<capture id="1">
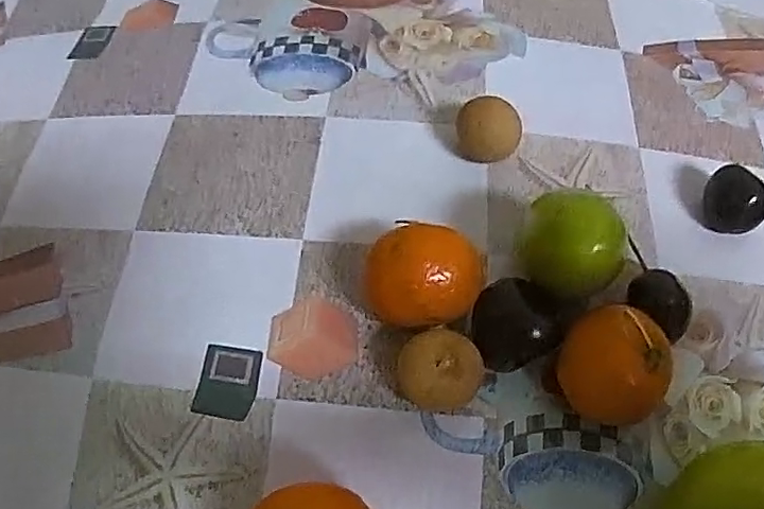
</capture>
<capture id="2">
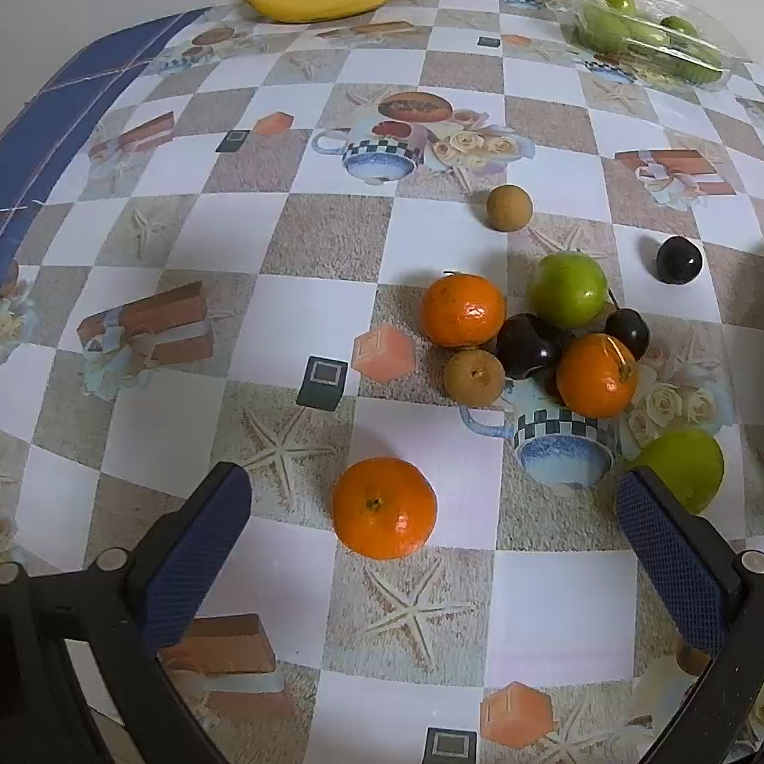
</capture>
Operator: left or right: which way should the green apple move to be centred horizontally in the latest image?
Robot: Left.
